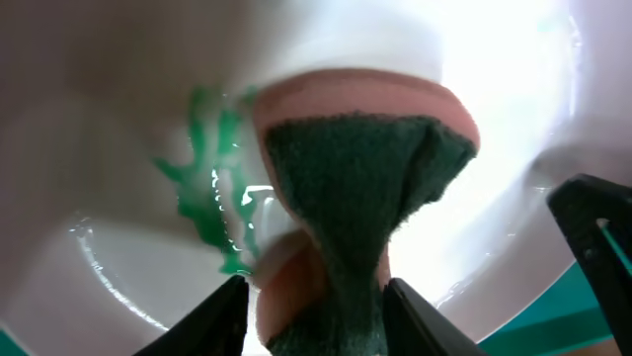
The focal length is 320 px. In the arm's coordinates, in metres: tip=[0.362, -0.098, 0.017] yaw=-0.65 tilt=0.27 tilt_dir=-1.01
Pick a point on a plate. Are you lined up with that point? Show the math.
Plate: pixel (118, 118)
Going straight down, the gripper lands at: (314, 292)
Offset right in the picture ≈ -0.044 m
Offset up in the picture ≈ 0.051 m
Picture right, in the arm's axes = (cos(yaw), sin(yaw)) = (cos(-0.65), sin(-0.65)) = (0.796, -0.605)
Picture up, in the arm's axes = (-sin(yaw), cos(yaw)) = (0.605, 0.796)
Move = offset right × picture right + offset up × picture up = -0.044 × (0.796, -0.605) + 0.051 × (0.605, 0.796) = (-0.004, 0.067) m
Goal = tip + move = (0.362, -0.098) + (-0.004, 0.067) = (0.358, -0.031) m
Distance to move = √((-0.004)² + 0.067²) = 0.067 m
Lined up (within 0.02 m)? 0.067 ≥ 0.02, so no
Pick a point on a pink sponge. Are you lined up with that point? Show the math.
Pink sponge: pixel (356, 178)
Going straight down, the gripper lands at: (314, 292)
Offset right in the picture ≈ 0.010 m
Offset up in the picture ≈ 0.039 m
Picture right, in the arm's axes = (cos(yaw), sin(yaw)) = (cos(-0.65), sin(-0.65)) = (0.796, -0.605)
Picture up, in the arm's axes = (-sin(yaw), cos(yaw)) = (0.605, 0.796)
Move = offset right × picture right + offset up × picture up = 0.010 × (0.796, -0.605) + 0.039 × (0.605, 0.796) = (0.032, 0.025) m
Goal = tip + move = (0.362, -0.098) + (0.032, 0.025) = (0.394, -0.073) m
Distance to move = √(0.032² + 0.025²) = 0.041 m
Lined up (within 0.02 m)? 0.041 ≥ 0.02, so no
